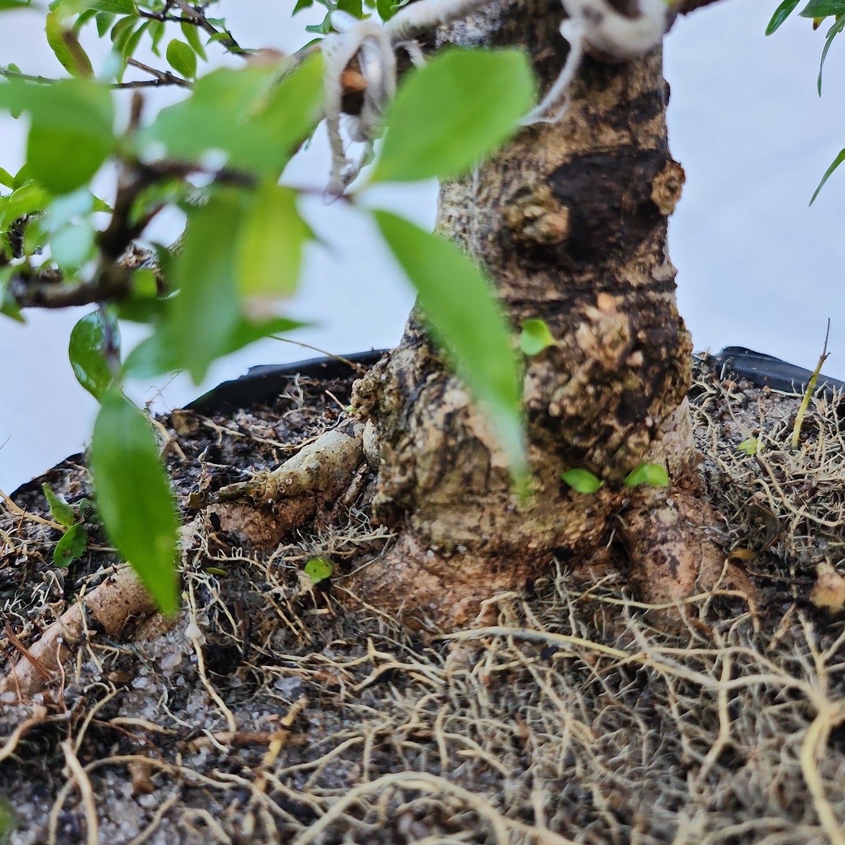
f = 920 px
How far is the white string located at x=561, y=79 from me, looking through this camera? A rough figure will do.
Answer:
17 cm.
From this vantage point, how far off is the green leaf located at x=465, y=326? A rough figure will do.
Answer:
10 cm.
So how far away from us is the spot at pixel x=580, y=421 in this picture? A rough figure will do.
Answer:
20 cm.
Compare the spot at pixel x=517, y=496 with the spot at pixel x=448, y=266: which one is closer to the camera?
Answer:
The spot at pixel x=448, y=266.
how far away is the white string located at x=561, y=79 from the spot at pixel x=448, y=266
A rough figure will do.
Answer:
8 cm.
